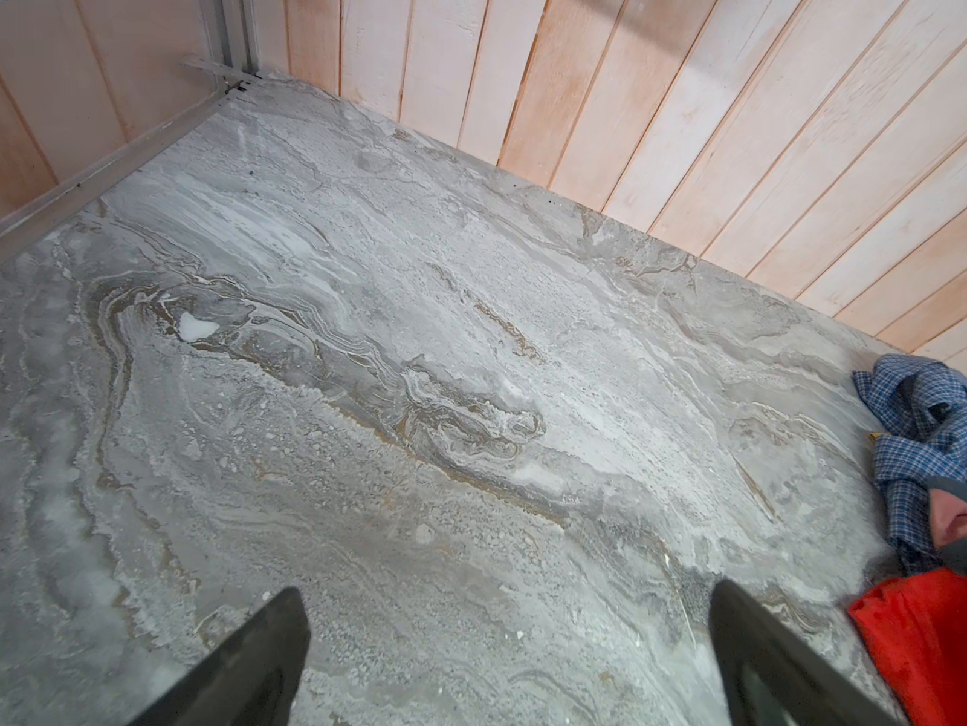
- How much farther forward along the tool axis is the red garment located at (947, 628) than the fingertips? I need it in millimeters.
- 108 millimeters
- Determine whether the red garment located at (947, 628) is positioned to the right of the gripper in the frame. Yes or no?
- Yes
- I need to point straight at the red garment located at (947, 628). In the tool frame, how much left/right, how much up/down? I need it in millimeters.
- Right by 301 millimeters; down by 180 millimeters
